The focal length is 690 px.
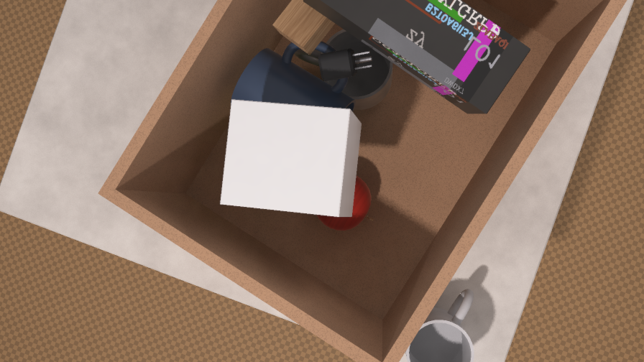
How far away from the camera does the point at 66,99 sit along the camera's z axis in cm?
84.6

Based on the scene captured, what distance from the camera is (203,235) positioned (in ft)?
2.11

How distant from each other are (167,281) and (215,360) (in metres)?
0.19

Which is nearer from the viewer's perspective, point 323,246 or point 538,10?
point 538,10

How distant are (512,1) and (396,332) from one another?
15.20 inches

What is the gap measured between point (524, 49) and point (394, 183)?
256mm

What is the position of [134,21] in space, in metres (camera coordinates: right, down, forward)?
(-0.228, -0.194, 0.842)

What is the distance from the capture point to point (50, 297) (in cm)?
147.1

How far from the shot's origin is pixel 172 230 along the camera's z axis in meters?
0.60

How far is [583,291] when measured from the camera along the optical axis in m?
1.38

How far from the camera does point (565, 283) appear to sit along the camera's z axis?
4.522 ft

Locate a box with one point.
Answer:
(291, 158)

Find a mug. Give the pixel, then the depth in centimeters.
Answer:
(444, 335), 79.2 centimeters

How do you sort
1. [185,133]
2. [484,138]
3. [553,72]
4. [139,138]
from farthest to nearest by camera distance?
[484,138], [185,133], [553,72], [139,138]

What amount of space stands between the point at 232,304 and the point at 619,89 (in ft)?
2.96

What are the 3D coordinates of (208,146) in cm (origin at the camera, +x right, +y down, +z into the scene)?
(-13.2, -4.0, 80.3)

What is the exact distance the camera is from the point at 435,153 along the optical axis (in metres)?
0.80

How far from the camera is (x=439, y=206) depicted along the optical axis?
79.9 centimetres

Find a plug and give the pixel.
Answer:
(341,64)

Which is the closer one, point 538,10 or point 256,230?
point 538,10
